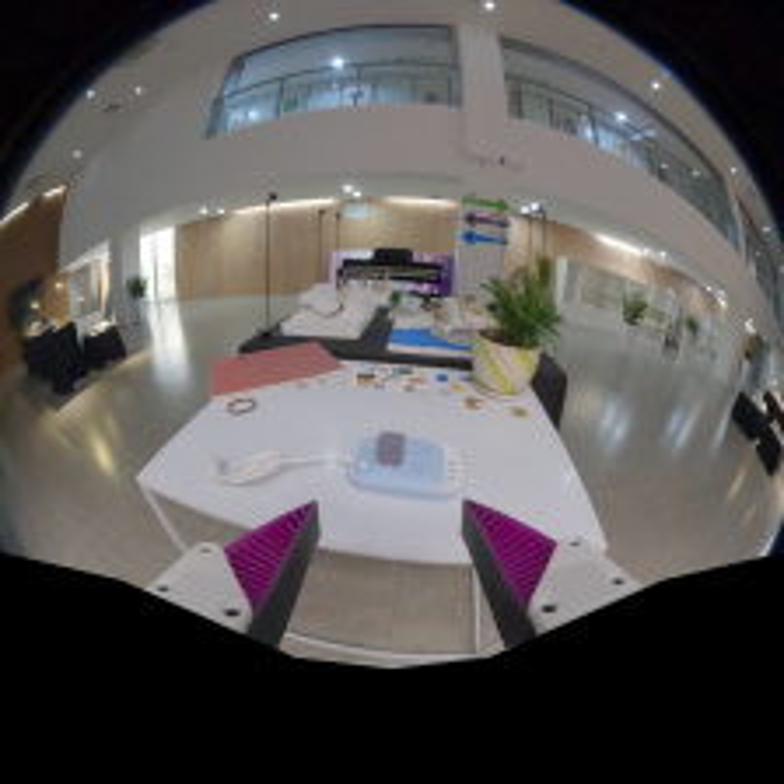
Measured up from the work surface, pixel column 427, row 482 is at 1 inch.
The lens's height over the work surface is 13 inches.
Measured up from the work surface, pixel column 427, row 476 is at 1 inch.
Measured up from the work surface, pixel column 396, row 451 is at 2 inches.
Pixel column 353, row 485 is 0 inches above the work surface.
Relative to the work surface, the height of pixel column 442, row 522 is 0 inches.
